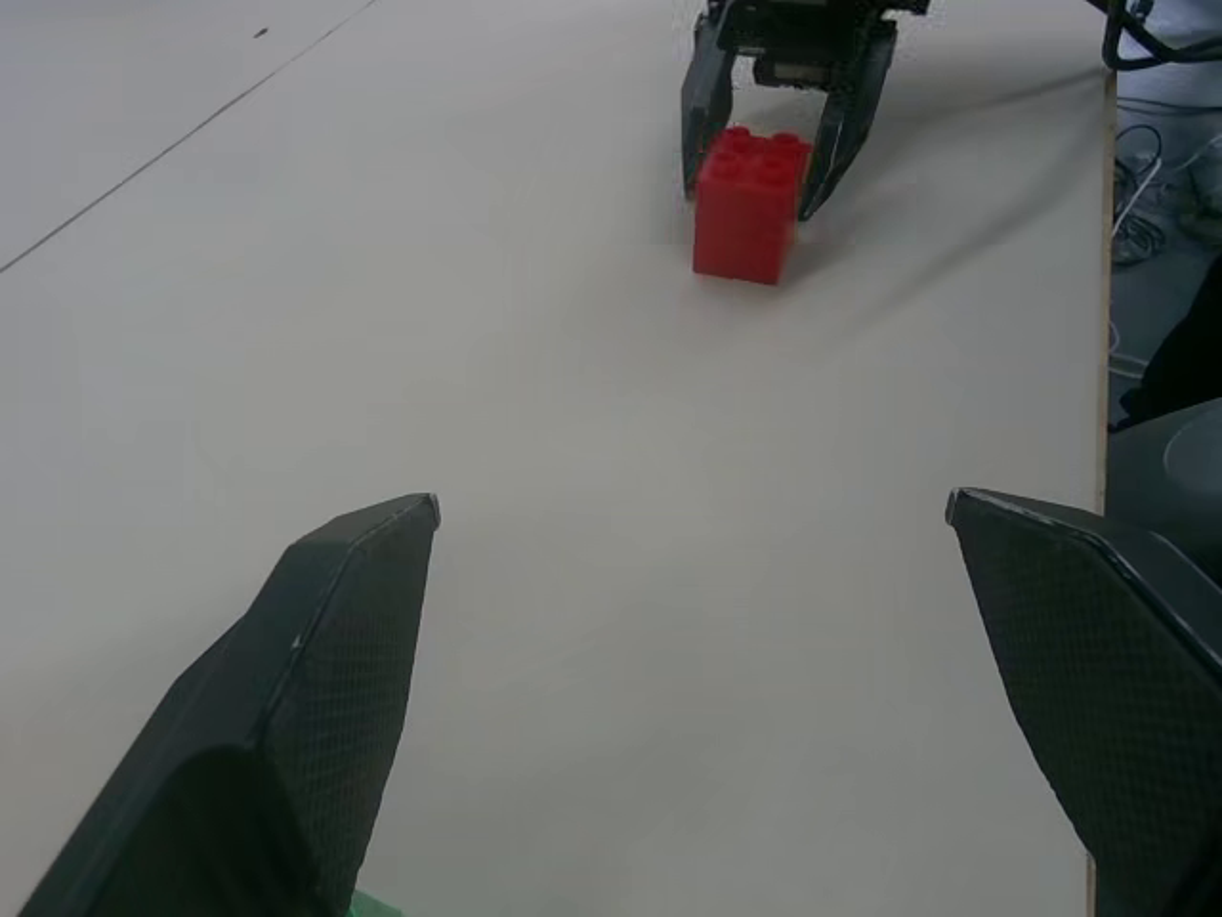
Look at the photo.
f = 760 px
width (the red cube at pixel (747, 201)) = 3.3cm
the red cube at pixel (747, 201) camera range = 23.6cm
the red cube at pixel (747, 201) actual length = 4.8cm
